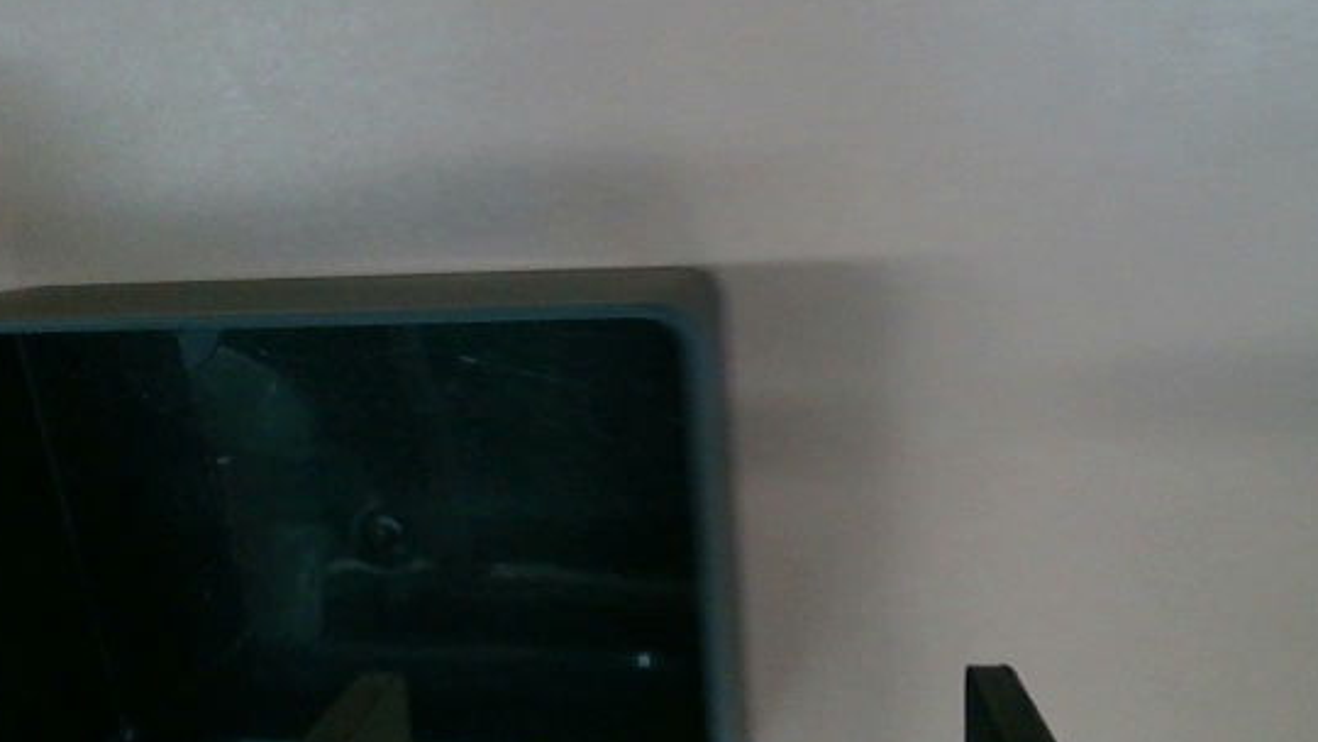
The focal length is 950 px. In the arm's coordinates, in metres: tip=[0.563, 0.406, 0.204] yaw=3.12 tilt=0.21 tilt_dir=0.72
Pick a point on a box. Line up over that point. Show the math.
Box: at (247, 496)
Spot straight below the gripper: (799, 366)
Gap right in the image ~ -0.226 m
Gap up in the image ~ -0.059 m
Image right, in the arm's axes = (cos(yaw), sin(yaw)) = (cos(3.12), sin(3.12)) = (-1.000, 0.022)
Image up, in the arm's axes = (-sin(yaw), cos(yaw)) = (-0.022, -1.000)
Move = gap right * image right + gap up * image up = -0.226 * (-1.000, 0.022) + (-0.059) * (-0.022, -1.000) = (0.227, 0.054) m
New position = tip + move = (0.563, 0.406) + (0.227, 0.054) = (0.790, 0.460) m
Distance to move = sqrt(0.227**2 + 0.054**2) = 0.233 m
Lined up already (within 0.02 m)? 0.233 >= 0.02, so no
